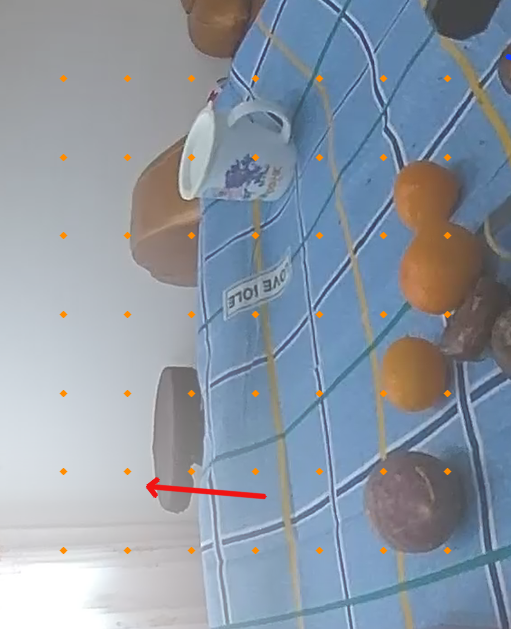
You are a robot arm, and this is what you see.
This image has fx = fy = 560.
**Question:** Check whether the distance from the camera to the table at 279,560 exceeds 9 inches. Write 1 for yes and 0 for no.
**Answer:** 1

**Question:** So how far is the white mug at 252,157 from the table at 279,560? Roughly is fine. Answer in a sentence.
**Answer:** Measured in 3D, the distance from the white mug at 252,157 to the table at 279,560 is 15 inches.

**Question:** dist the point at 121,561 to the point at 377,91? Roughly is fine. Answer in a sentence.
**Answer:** The vector from the point at 121,561 to the point at 377,91 has a length of 84 inches.

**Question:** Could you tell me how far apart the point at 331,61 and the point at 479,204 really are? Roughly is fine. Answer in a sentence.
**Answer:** The estimated distance from the point at 479,204 to the point at 331,61 is 11 inches.

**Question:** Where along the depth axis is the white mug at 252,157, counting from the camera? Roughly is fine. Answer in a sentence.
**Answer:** The image puts the white mug at 252,157 at a depth of 21 inches.

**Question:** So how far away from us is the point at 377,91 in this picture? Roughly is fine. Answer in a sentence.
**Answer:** The distance between the lens and the point at 377,91 is 16 inches.

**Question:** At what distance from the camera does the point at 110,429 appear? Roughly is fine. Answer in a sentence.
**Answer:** The point at 110,429 is at a depth of 102 inches.

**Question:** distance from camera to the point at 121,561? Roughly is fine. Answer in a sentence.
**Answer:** The range from the camera to the point at 121,561 is 82 inches.

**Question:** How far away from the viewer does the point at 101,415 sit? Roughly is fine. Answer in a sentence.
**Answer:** From the lens, the point at 101,415 is about 102 inches away.

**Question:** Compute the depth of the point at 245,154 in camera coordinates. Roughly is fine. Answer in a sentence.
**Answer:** The camera sees the point at 245,154 at a depth of 21 inches.

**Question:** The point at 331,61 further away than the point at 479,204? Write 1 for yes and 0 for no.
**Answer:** 1

